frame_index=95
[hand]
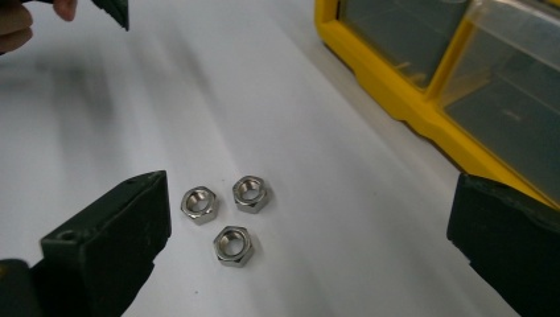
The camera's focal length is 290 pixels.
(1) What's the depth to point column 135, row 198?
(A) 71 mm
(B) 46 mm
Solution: A
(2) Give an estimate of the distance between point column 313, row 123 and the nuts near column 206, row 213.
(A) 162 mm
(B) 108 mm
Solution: B
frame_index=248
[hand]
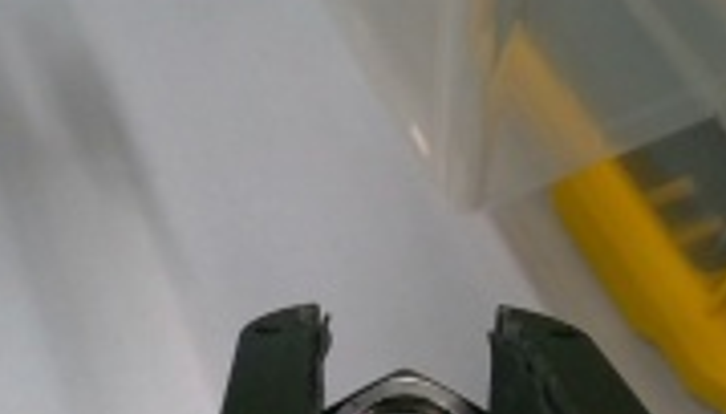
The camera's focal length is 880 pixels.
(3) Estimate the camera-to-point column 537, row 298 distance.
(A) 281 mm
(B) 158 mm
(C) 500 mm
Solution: A
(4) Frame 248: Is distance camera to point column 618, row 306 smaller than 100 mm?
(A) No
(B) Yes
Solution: A
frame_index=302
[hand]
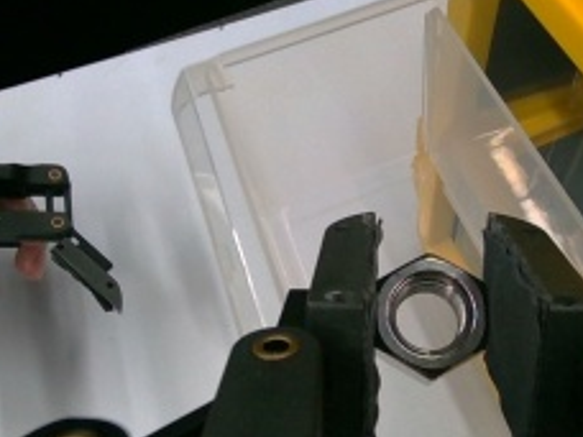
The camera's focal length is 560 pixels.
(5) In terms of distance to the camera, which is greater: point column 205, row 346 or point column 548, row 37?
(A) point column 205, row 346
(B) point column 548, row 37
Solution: A
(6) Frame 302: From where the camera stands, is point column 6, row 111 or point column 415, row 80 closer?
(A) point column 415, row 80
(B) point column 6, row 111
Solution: A
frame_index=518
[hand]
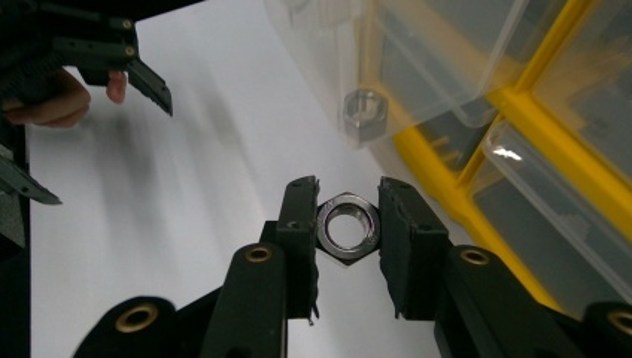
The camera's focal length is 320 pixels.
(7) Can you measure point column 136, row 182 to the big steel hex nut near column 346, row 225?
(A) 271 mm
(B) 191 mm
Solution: B
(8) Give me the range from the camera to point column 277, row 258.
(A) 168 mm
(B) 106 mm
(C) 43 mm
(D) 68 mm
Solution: D
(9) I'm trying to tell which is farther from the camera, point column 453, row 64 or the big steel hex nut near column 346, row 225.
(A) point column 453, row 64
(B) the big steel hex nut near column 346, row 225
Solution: B
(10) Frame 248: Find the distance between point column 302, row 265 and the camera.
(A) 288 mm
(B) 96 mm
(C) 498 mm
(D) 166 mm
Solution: A
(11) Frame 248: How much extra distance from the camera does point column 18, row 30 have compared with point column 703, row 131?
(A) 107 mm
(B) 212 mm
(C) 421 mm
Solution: A
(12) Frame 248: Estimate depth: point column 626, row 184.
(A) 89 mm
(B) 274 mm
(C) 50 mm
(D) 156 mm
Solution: B
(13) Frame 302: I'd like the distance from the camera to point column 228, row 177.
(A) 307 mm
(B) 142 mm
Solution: B
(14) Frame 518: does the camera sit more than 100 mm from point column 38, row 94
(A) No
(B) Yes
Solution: B
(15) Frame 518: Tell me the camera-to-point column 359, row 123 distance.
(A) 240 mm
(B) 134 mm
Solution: B
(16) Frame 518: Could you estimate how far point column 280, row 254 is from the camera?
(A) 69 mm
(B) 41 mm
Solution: A
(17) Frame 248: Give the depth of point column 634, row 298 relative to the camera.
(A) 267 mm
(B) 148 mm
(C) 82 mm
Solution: A
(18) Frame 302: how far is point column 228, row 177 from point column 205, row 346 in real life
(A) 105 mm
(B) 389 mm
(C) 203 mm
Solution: C
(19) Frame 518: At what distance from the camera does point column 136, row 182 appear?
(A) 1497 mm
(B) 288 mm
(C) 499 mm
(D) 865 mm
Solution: B
